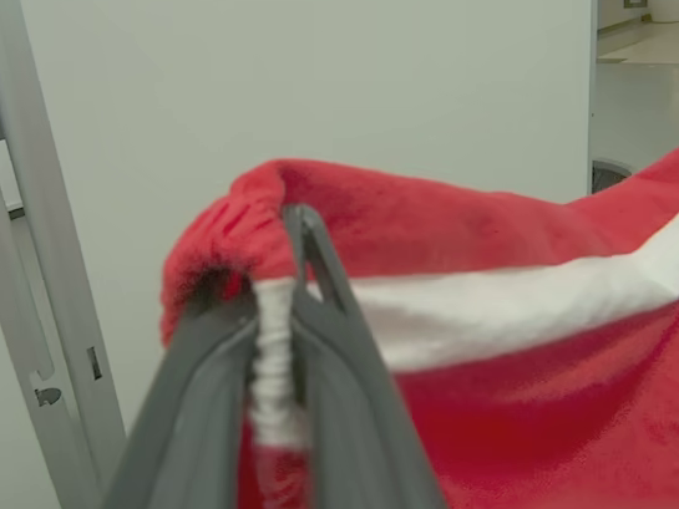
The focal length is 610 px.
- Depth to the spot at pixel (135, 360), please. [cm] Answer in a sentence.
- The spot at pixel (135, 360) lies at roughly 59.5cm from the camera.
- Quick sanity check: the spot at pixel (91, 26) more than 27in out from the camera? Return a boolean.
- False
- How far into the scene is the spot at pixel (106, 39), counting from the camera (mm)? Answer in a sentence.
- Seen from the camera, the spot at pixel (106, 39) lies at a depth of 484mm.
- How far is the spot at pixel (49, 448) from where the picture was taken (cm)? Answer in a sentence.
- The estimated depth of the spot at pixel (49, 448) from the camera is 55.2cm.
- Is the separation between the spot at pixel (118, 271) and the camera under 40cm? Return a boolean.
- False
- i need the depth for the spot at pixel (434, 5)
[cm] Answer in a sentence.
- The estimated depth of the spot at pixel (434, 5) from the camera is 68.9cm.
